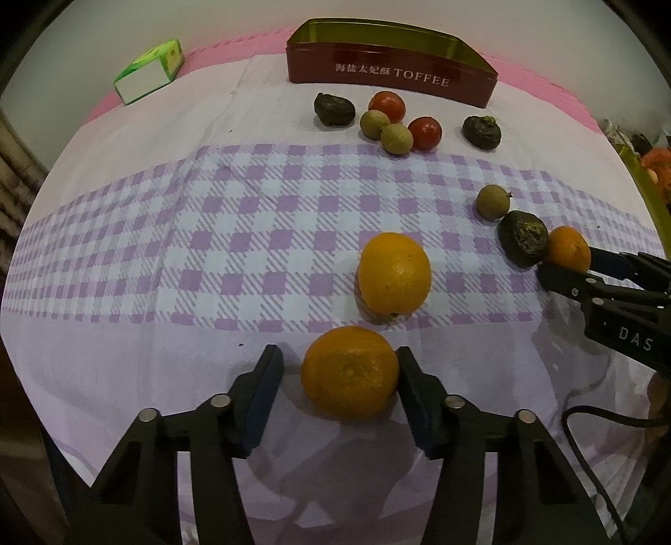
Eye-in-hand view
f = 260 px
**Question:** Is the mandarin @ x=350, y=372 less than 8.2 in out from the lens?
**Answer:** yes

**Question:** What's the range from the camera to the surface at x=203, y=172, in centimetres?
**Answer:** 15.4 cm

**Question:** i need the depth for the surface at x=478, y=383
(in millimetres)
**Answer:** 115 mm

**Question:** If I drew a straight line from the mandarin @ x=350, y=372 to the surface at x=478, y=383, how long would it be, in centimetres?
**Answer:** 7.6 cm

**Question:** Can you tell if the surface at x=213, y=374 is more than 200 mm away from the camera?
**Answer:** no

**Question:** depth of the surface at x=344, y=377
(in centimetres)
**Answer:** 9.1 cm

